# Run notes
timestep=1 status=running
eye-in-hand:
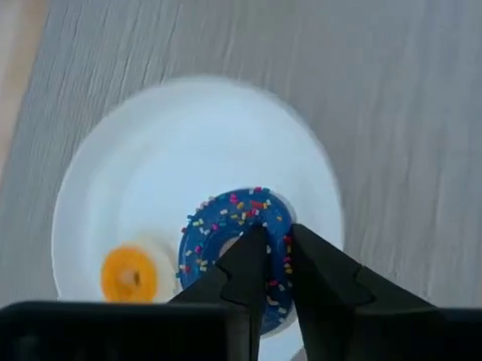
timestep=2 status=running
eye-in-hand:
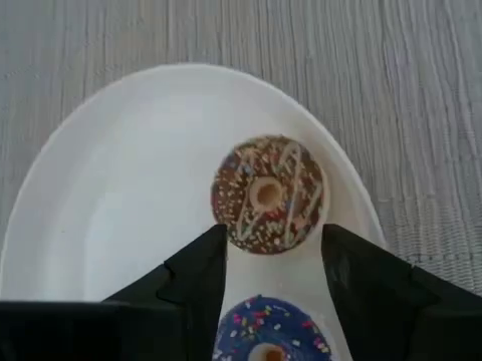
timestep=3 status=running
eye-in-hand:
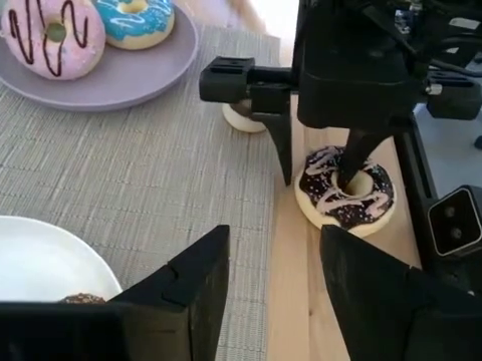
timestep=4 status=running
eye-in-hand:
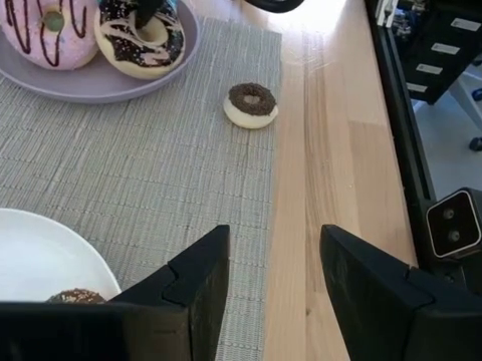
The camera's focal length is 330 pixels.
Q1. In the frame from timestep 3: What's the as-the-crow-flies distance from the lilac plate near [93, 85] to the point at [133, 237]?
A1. roughly 0.164 metres

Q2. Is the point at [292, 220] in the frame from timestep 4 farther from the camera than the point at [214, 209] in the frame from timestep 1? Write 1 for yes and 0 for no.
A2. 1

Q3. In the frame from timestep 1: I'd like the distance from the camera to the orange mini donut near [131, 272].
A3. roughly 0.195 metres

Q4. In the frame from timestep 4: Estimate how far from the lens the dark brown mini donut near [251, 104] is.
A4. roughly 0.297 metres

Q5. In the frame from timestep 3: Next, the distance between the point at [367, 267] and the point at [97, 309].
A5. roughly 0.058 metres

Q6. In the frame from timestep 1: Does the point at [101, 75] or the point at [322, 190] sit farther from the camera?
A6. the point at [101, 75]

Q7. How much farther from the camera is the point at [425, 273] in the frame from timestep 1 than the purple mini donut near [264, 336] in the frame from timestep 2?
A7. 0.066 metres

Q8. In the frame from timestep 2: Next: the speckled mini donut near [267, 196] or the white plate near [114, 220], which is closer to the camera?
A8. the speckled mini donut

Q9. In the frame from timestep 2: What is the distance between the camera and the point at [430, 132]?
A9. roughly 0.122 metres

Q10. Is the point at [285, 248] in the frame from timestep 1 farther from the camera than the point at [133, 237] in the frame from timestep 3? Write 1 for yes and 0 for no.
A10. 0

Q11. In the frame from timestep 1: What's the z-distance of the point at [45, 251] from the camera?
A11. roughly 0.242 metres

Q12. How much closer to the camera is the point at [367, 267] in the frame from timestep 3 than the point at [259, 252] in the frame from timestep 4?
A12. 0.169 metres

